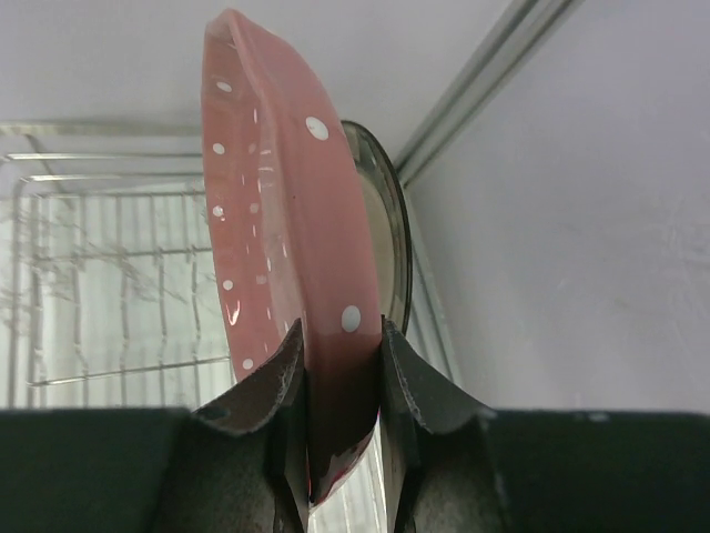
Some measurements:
The point at (396, 18) appears at a camera distance of 31.7 cm.
Of the pair the point at (304, 288) and the point at (327, 34), the one farther out is the point at (327, 34).
The estimated depth of the point at (93, 203) from the camera is 43.2 cm.
In camera coordinates, the point at (335, 134) has a depth of 12.7 cm.
The point at (655, 349) lies at roughly 29.5 cm from the camera.
The z-distance from the camera to the point at (467, 192) is 46.2 cm.
Between the point at (304, 288) and the point at (467, 192), the distance is 38.4 cm.
